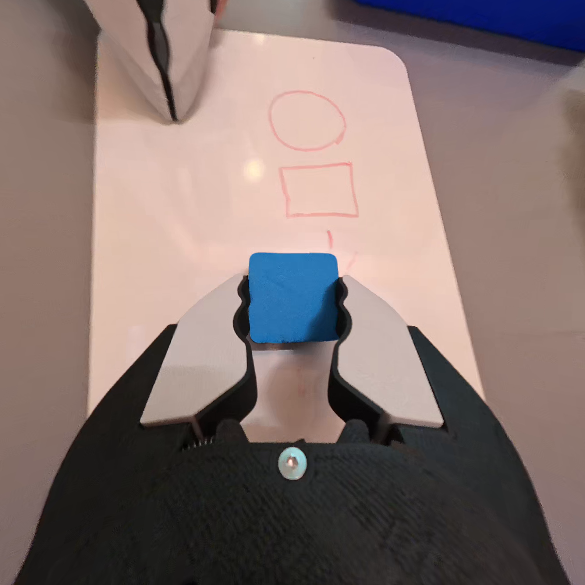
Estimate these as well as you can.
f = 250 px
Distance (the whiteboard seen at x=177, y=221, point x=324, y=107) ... 14 cm.
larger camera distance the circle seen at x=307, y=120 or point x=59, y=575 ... The circle seen at x=307, y=120.
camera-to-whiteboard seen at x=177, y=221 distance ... 15 cm.
